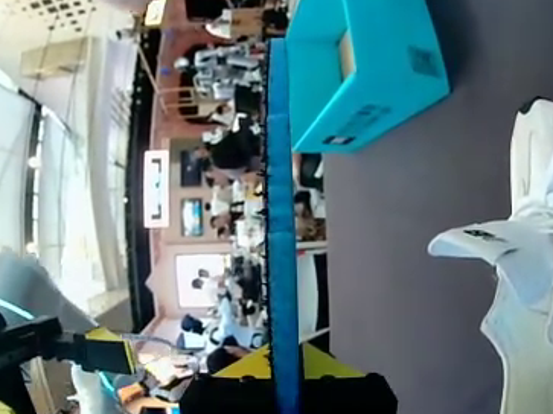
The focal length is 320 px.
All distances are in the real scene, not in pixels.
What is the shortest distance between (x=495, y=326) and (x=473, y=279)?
7.12 inches

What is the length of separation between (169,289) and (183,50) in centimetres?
519.8

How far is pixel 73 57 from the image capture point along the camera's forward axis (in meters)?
5.056

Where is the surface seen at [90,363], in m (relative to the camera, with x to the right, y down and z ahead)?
(-0.121, 0.098, 0.163)

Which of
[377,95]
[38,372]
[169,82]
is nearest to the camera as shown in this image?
[377,95]

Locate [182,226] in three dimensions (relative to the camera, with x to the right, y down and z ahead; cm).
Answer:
(-202.3, 39.1, 666.4)

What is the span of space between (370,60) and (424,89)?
0.284 feet

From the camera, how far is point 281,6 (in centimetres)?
474.5

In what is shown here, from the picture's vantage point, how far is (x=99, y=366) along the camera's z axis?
6.36 inches

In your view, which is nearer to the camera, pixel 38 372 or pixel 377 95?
pixel 377 95

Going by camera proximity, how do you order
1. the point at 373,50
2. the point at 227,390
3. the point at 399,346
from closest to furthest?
the point at 227,390
the point at 373,50
the point at 399,346

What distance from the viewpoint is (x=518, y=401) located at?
0.159m

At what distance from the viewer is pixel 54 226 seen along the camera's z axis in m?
5.144

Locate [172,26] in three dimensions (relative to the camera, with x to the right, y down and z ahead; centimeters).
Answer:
(-222.8, -387.7, 583.7)

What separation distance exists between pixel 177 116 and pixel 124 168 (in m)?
1.667

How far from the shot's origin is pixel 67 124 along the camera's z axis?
5.324 metres

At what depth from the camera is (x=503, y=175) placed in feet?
0.935

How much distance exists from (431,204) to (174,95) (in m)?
7.107

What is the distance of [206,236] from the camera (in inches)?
257.78

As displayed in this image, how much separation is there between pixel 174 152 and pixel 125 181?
1.320 meters

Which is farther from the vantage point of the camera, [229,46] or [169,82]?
[169,82]

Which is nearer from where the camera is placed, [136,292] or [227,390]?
[227,390]

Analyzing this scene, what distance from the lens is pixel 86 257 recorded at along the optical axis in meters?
5.854
